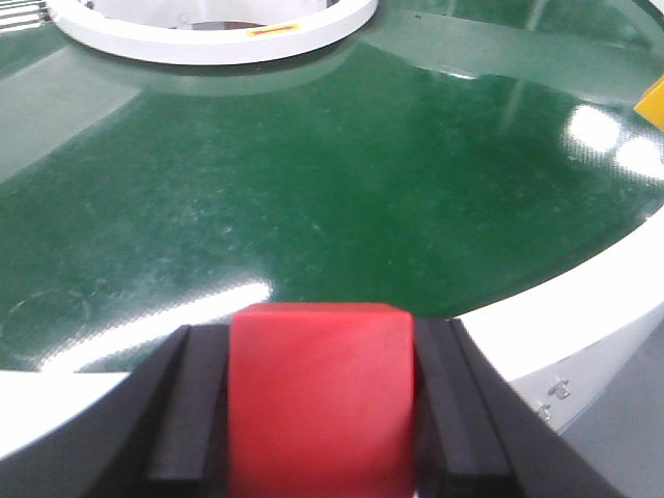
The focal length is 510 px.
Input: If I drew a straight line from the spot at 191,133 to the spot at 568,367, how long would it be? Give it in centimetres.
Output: 45.9 cm.
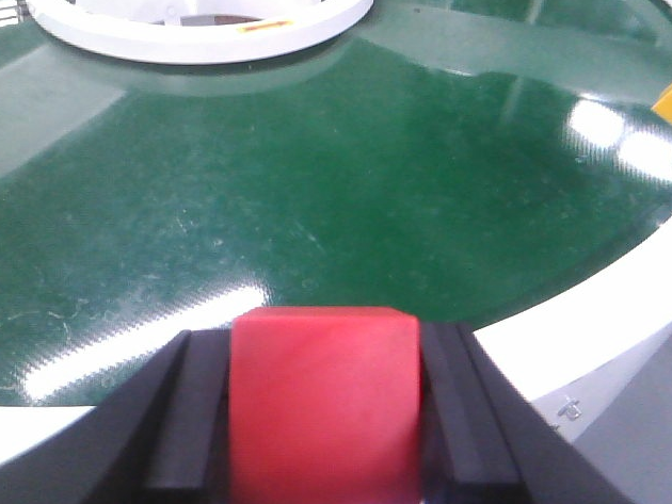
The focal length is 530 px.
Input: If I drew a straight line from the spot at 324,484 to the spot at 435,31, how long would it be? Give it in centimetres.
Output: 80.2 cm.
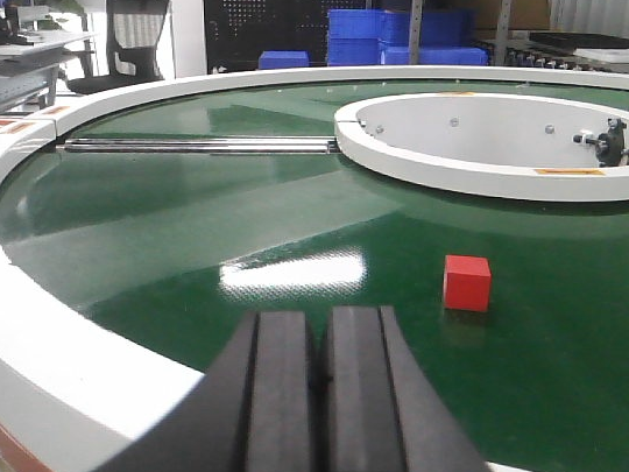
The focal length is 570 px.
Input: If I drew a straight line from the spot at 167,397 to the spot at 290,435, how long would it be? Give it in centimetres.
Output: 26.0 cm.
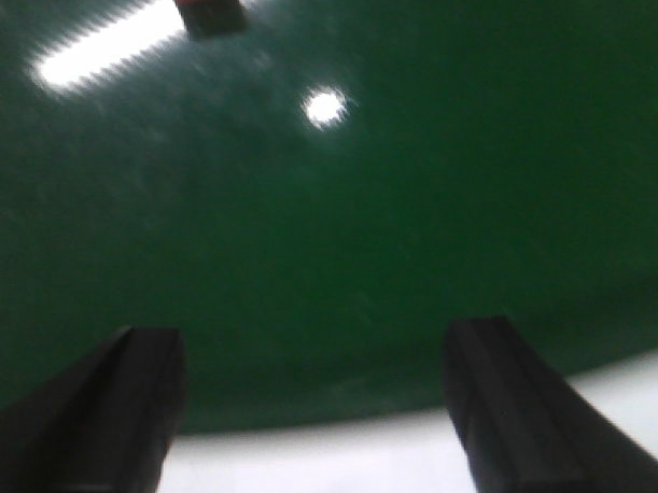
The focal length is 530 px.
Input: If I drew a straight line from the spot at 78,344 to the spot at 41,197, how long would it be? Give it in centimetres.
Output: 7.4 cm.
